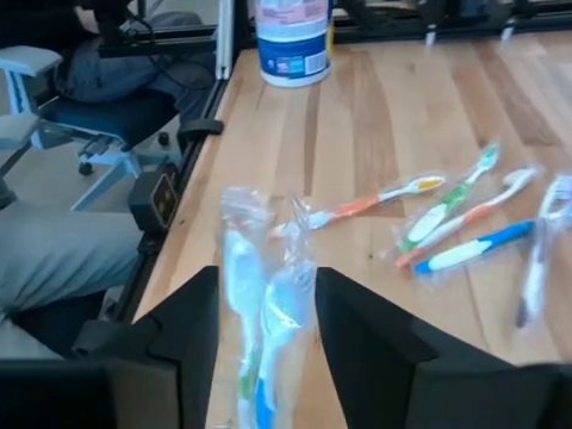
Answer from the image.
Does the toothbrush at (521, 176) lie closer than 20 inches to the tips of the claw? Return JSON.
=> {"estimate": true}
